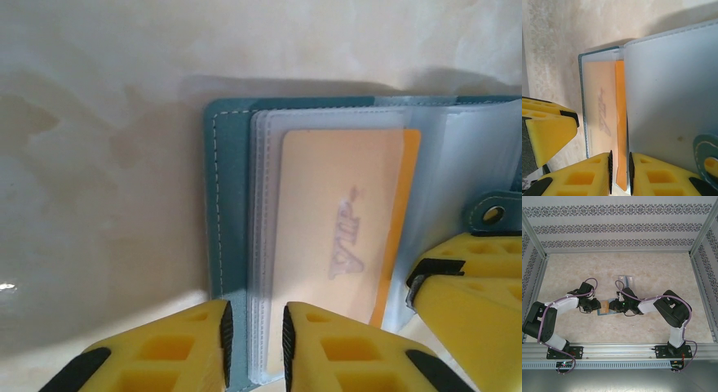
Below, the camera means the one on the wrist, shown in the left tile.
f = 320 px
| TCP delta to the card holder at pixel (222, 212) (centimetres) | 1.1 to the left, 2.7 up, 1.3 forward |
